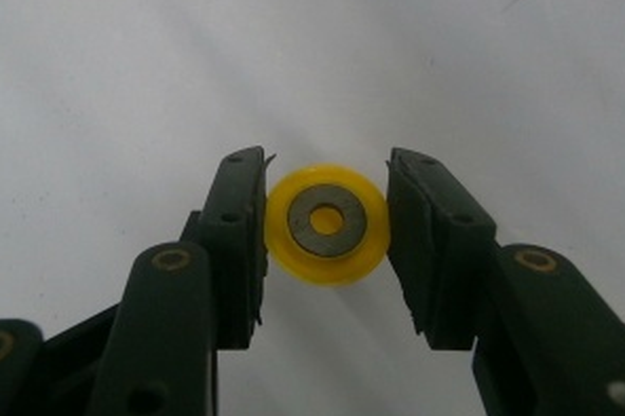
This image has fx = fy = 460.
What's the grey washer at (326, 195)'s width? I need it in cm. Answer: The grey washer at (326, 195): about 1.5 centimeters.
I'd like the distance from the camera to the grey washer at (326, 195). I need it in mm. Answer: 89 millimeters or so.
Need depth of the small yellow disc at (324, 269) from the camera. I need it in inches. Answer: 3.5 inches from the camera.
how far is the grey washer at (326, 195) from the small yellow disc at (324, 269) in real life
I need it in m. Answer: roughly 0.014 meters
